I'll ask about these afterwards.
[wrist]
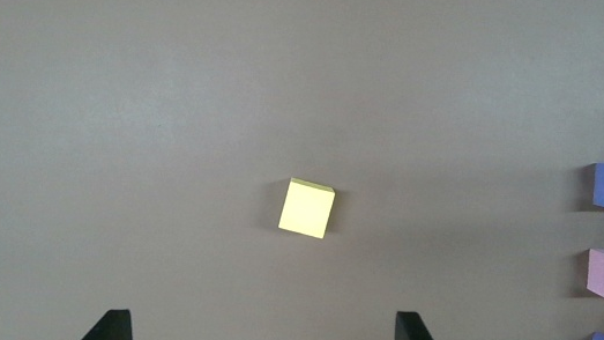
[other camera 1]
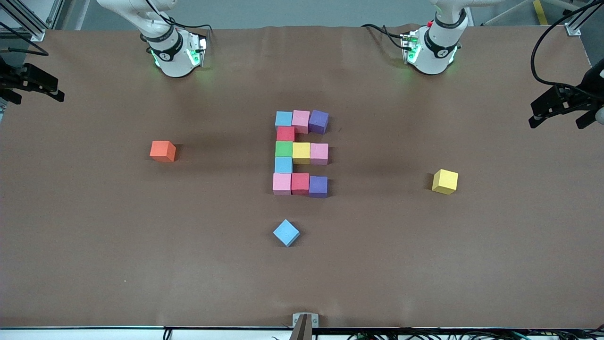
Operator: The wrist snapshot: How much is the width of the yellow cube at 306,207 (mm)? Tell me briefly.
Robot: From the image, the width of the yellow cube at 306,207 is estimated at 60 mm.
